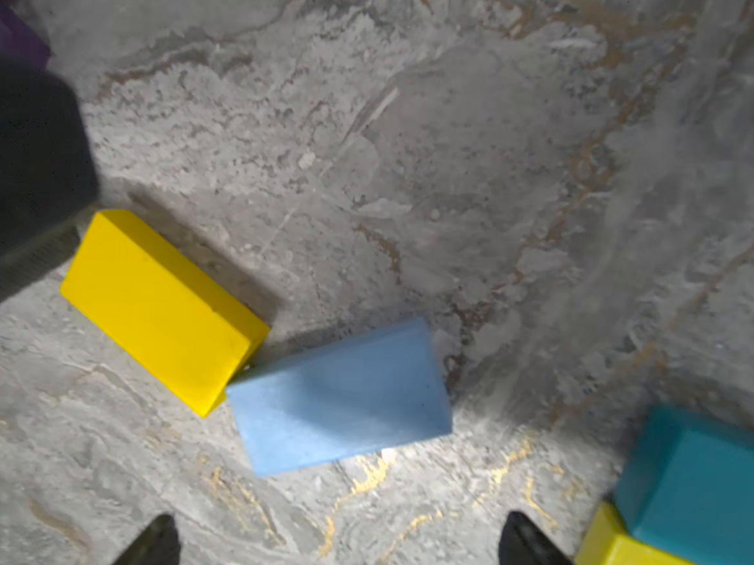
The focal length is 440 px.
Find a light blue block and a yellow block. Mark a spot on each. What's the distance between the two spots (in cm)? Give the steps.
Light blue block: pixel (351, 398), depth ≈ 11.7 cm
Yellow block: pixel (143, 292), depth ≈ 12.9 cm
Offset across the image ≈ 6.7 cm
Depth offset = 12.9 - 11.7 = 1.2 cm
Distance = √(offset across the image² + depth offset²) = √(6.7² + 1.2²) = 6.8 cm
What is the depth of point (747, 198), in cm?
10.5
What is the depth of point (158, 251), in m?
0.131
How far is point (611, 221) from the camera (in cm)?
11.2
